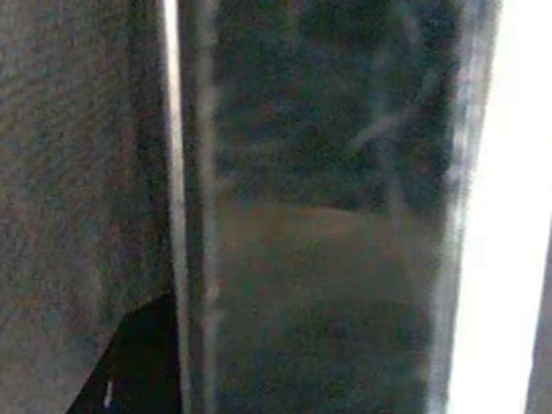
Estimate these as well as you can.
Q1. Guess how far the spot at pixel <33, 317> is from the lens.
A1. The spot at pixel <33, 317> is at a depth of 8.9 cm.

Q2. farther from camera: the spot at pixel <313, 354> or the spot at pixel <19, 242>?
A2. For the spot at pixel <313, 354> versus the spot at pixel <19, 242>, the deeper object is the spot at pixel <19, 242>.

Q3. Estimate the camera's range to the spot at pixel <82, 295>.
A3. The camera is separated from the spot at pixel <82, 295> by 9.7 cm.

